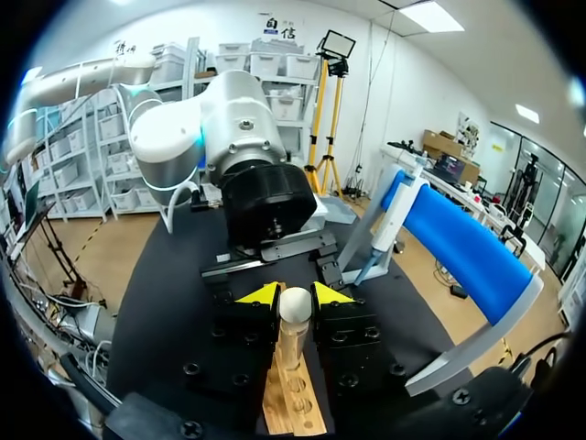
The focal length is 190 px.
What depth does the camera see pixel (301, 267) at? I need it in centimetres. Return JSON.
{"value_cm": 44.3}

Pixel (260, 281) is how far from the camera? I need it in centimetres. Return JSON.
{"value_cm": 39.4}

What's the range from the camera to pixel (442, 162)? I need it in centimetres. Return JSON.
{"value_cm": 159.1}

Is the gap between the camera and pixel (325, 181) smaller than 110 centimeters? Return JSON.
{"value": false}

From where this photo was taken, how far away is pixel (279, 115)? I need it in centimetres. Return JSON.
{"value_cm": 156.0}

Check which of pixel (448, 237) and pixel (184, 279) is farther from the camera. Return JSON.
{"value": "pixel (184, 279)"}

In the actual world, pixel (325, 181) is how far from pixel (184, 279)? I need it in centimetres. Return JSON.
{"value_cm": 188.2}

